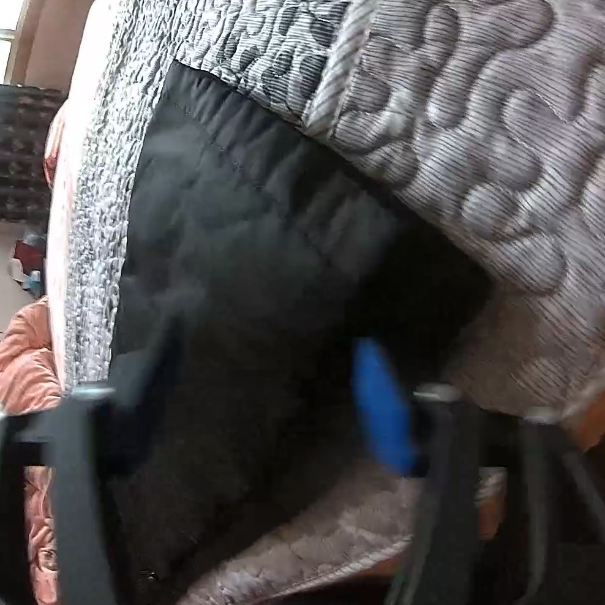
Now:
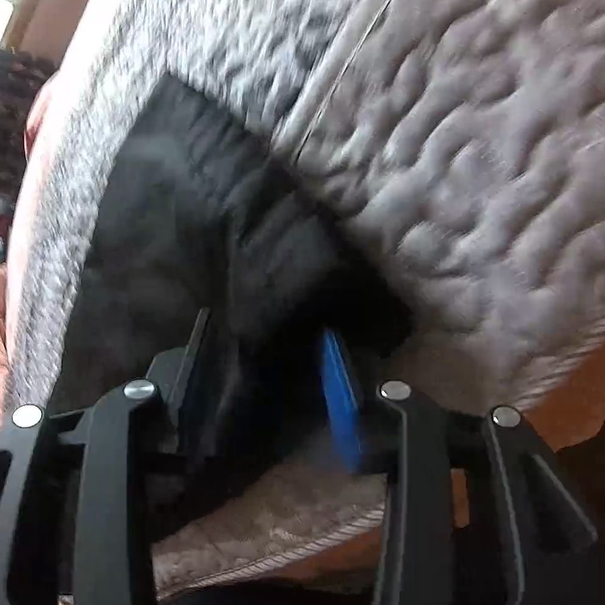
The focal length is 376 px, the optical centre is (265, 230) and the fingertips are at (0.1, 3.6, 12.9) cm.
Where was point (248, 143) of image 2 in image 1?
[277, 125]
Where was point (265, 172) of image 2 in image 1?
[302, 153]
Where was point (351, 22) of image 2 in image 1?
out of view
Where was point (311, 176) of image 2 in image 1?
[352, 150]
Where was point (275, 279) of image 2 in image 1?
[334, 259]
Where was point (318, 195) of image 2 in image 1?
[364, 169]
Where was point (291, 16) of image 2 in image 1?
out of view
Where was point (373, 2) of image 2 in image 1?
out of view
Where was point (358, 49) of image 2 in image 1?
[377, 13]
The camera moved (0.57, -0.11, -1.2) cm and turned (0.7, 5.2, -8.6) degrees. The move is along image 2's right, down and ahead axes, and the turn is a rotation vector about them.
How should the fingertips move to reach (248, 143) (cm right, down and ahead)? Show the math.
Same point in image 1: (277, 125)
Lens distortion: too large to triangulate
Depth ≈ 17.2 cm
Right of the camera = (x − centre x) × depth / focal length = (248 − 265) × 17.2 / 376 = -0.8 cm
Down from the camera = (y − centre y) × depth / focal length = (143 − 230) × 17.2 / 376 = -4.0 cm
Offset = (right, down, depth) − fingertips = (-0.8, -4.0, 17.2) − (0.1, 3.6, 12.9) = (-0.9, -7.6, 4.3) cm
Is that point where the fingertips would close? no
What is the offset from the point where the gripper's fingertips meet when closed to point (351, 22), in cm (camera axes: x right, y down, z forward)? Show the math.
Same point in image 1: out of view, so can't triangulate
Depth ≈ 14.5 cm
Right of the camera ≈ 3.8 cm
Down from the camera ≈ -9.2 cm
Offset = (right, down, depth) − fingertips = (3.8, -9.2, 14.5) − (0.1, 3.6, 12.9) = (3.7, -12.8, 1.6) cm
Is that point where the fingertips would close? no
